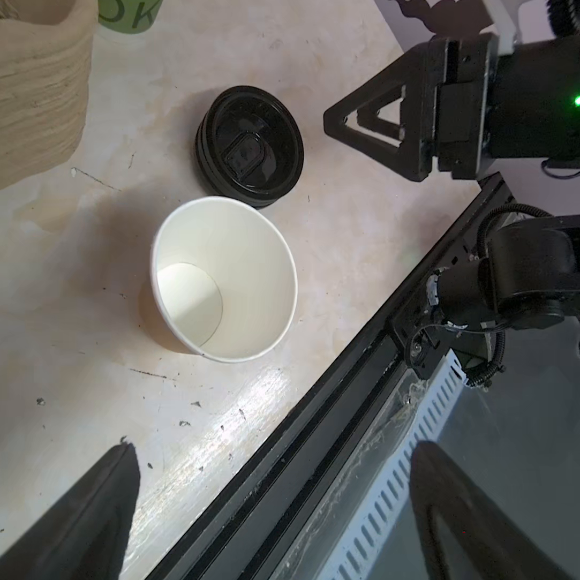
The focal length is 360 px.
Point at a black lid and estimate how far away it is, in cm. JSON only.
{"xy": [249, 145], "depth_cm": 32.6}
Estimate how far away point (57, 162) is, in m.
0.21
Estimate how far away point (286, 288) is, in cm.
22.7
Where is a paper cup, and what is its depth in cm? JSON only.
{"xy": [224, 274], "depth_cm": 27.4}
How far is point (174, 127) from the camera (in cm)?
31.6
